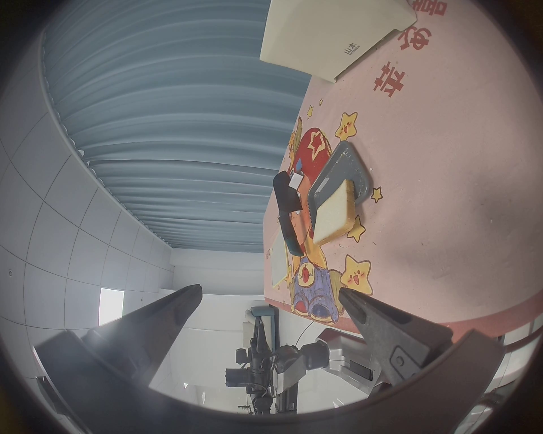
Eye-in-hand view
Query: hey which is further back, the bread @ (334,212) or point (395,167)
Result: The bread @ (334,212).
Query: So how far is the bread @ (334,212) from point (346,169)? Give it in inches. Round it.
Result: Somewhere around 3in.
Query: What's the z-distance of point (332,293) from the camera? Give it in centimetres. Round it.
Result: About 22cm from the camera.
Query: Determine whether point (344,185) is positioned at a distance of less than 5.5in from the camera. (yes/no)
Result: no
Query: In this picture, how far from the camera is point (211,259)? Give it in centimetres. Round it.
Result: Around 374cm.
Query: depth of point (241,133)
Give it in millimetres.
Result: It's about 1029mm away.
